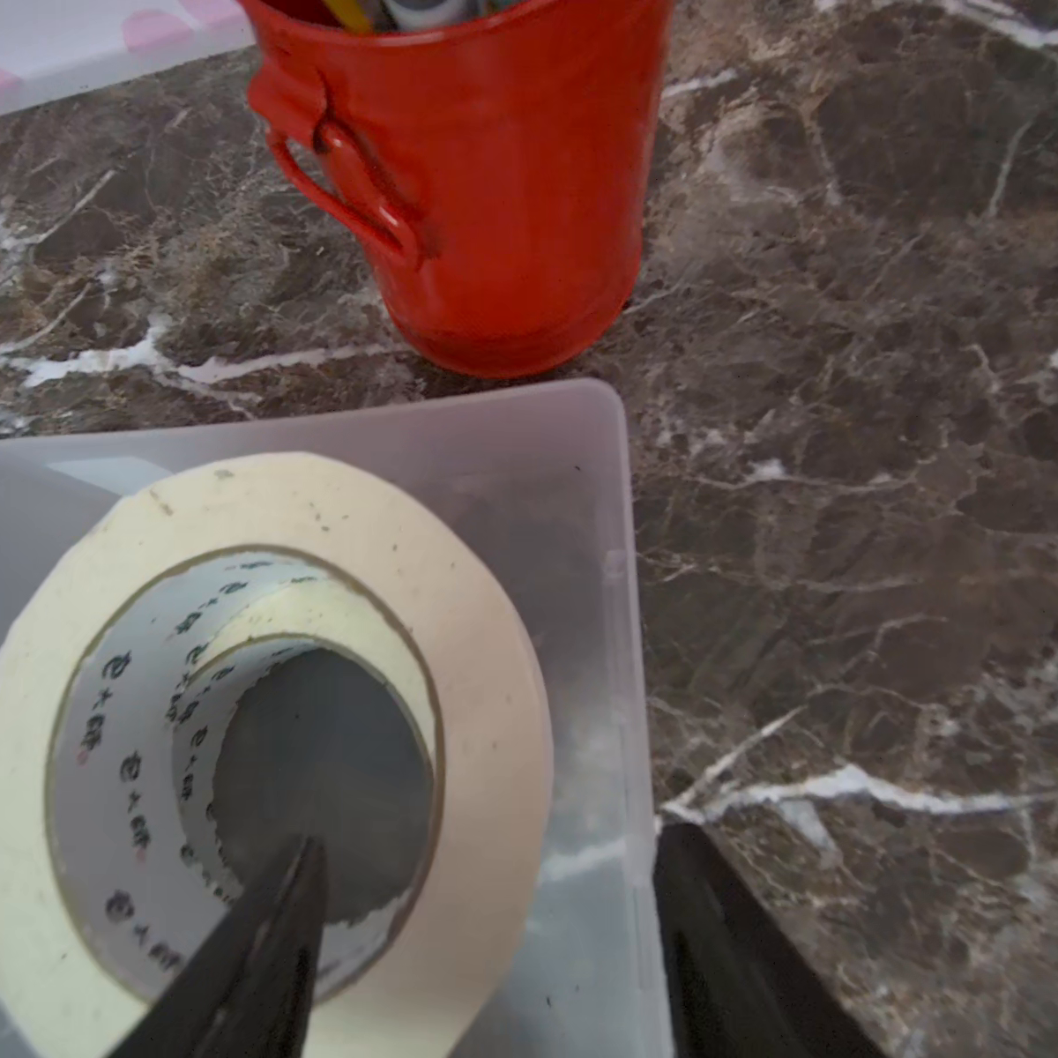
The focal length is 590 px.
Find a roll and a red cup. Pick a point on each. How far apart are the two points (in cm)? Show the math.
Roll: pixel (257, 560), depth ≈ 12.5 cm
Red cup: pixel (475, 130), depth ≈ 11.0 cm
Difference across the image ≈ 8.8 cm
Depth difference = 12.5 - 11.0 = 1.5 cm
Distance = sqrt(difference across the image^2 + depth difference^2) = sqrt(8.8^2 + 1.5^2) = 8.9 cm
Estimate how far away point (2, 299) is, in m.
0.24
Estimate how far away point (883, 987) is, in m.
0.15
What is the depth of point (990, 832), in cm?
15.8
